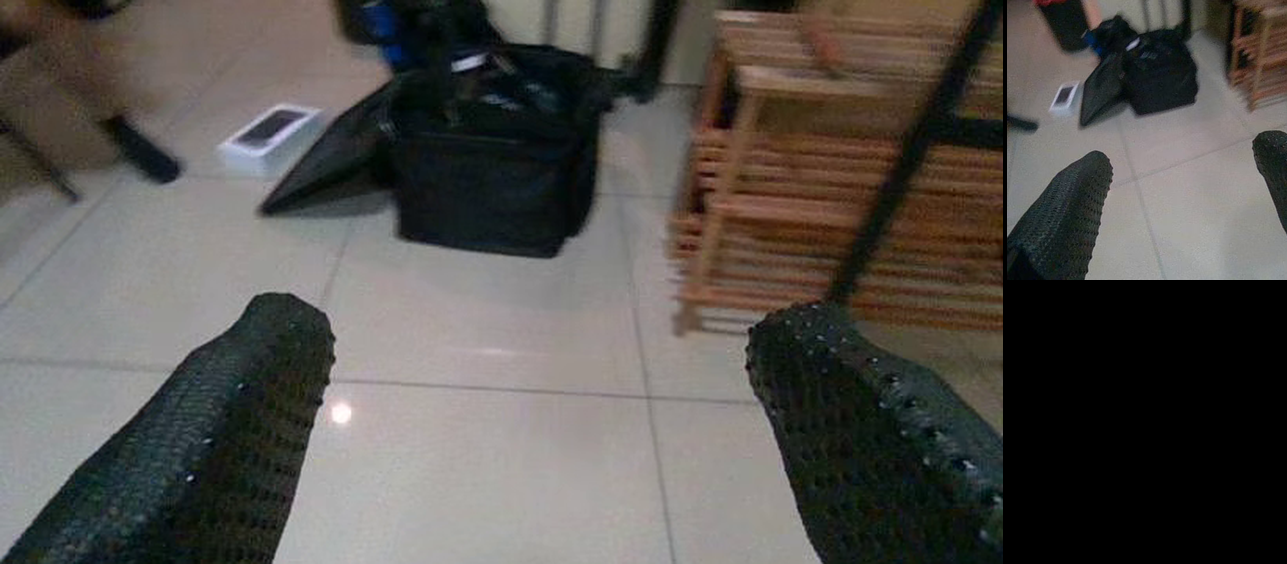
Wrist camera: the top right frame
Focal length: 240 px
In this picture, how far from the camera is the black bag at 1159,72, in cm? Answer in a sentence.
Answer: In this image, the depth of the black bag at 1159,72 is roughly 96.0 cm.
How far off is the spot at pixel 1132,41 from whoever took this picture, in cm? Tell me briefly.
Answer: The depth of the spot at pixel 1132,41 is 119.6 cm.
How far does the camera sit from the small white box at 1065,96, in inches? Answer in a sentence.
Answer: Relative to the camera, the small white box at 1065,96 sits at a depth of 49.6 in.
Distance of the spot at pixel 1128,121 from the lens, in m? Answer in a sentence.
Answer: From where the picture was taken, the spot at pixel 1128,121 is about 1.107 m away.
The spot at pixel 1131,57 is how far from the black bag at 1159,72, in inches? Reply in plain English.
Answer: Straight-line distance, the black bag at 1159,72 to the spot at pixel 1131,57: 10.3 in.
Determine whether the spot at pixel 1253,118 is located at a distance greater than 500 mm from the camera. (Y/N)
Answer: Y.
